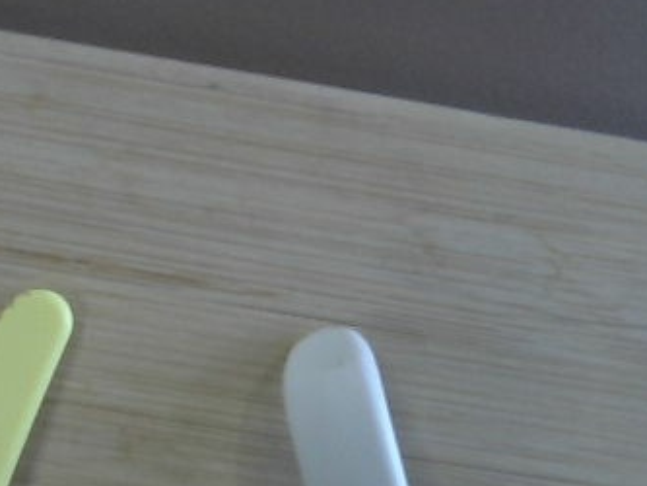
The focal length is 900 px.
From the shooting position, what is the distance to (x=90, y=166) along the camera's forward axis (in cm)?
15.9

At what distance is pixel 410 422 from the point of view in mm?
167

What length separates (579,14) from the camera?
18.3 cm

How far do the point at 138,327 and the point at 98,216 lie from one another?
0.070 ft

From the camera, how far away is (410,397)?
167mm

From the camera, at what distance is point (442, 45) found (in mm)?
180

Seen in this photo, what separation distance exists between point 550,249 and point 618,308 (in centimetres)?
1.7

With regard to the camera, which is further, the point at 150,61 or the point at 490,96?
the point at 490,96

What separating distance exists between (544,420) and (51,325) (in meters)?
0.09

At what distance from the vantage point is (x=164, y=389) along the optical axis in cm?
16.2

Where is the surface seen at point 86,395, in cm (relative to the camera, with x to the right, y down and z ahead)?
(-4.3, 2.7, 16.0)

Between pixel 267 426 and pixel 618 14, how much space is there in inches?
4.20

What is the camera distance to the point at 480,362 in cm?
16.8

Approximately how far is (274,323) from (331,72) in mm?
51

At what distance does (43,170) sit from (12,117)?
0.035ft

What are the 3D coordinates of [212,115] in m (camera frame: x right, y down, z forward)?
(-0.020, -0.023, 0.162)

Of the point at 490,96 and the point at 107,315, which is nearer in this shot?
the point at 107,315

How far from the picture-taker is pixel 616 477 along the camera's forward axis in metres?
0.17

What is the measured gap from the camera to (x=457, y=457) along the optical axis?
16.8 cm

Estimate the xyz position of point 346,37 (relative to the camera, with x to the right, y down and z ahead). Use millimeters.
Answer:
(4, -40, 178)
